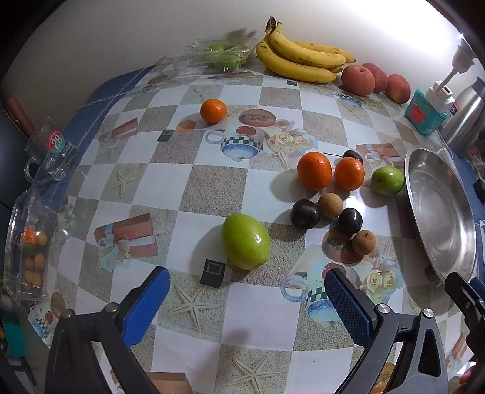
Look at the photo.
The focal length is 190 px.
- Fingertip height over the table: 39 mm
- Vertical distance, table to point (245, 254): 32 mm
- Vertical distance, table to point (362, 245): 18 mm
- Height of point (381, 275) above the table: 0 mm
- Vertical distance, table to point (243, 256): 31 mm
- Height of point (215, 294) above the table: 0 mm
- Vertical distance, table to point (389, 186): 25 mm
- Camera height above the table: 173 mm
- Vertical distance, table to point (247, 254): 32 mm
